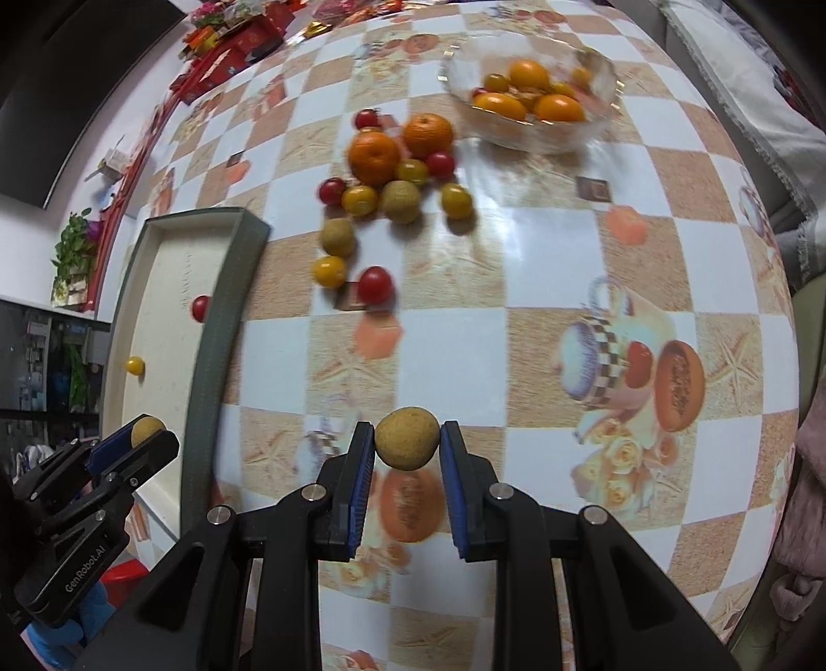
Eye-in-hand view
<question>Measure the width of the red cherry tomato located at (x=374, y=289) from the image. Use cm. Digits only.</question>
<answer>2.1</answer>
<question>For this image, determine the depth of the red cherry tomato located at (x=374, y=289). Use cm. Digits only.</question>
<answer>18.0</answer>
